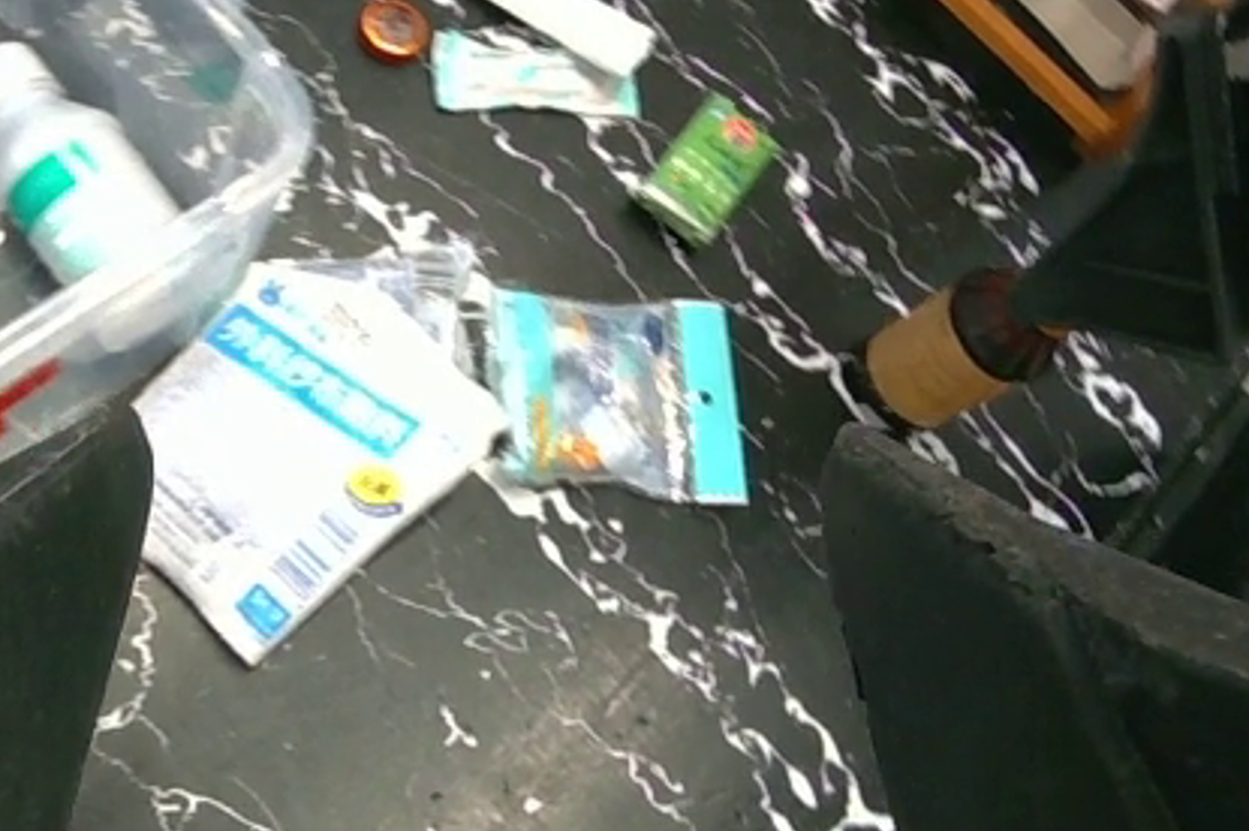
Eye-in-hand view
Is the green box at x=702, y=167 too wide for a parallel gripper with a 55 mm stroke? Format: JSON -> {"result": false}
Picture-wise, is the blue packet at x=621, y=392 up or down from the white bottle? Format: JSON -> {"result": "down"}
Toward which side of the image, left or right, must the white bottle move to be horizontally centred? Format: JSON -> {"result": "right"}
